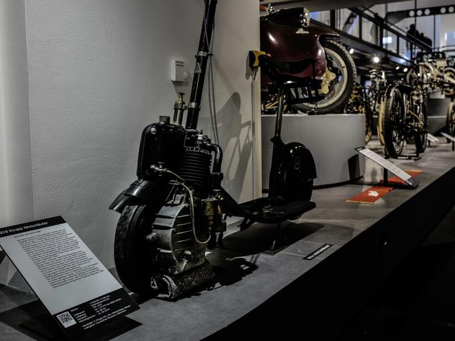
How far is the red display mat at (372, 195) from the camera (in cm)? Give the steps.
Endpoints: (347, 201), (392, 188)
Actual size ≈ 37.8 cm
Size in the image = sqrt((392 - 347)^2 + (201 - 188)^2) = 47 px
Focal length ≈ 470 px
Distance from the camera = focal length * actual size / size in the image = 470 * 37.8 / 47 = 378.0 cm
